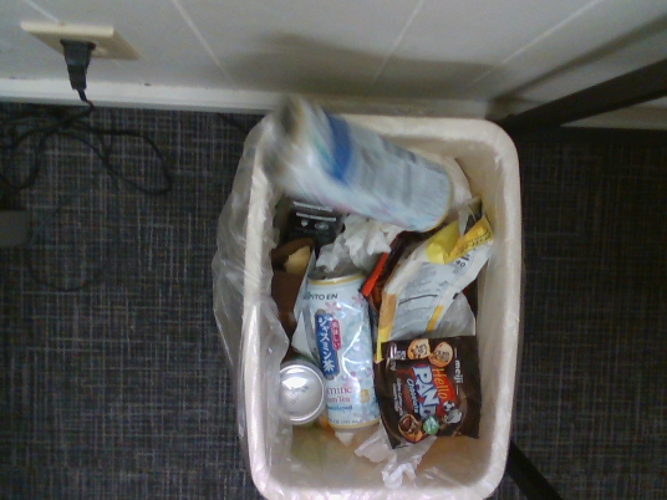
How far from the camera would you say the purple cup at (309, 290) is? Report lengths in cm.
not in view
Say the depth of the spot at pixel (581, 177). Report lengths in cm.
100.9cm
